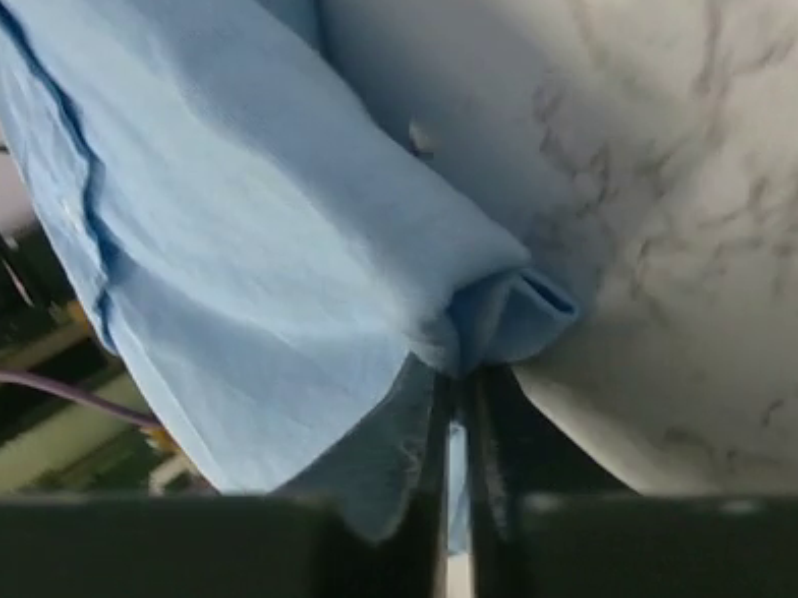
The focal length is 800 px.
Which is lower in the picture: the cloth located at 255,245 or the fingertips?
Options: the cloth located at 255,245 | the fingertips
the fingertips
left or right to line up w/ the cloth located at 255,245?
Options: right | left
left
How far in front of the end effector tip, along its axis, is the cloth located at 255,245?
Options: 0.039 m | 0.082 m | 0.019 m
0.019 m
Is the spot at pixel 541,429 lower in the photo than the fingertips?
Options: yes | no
yes
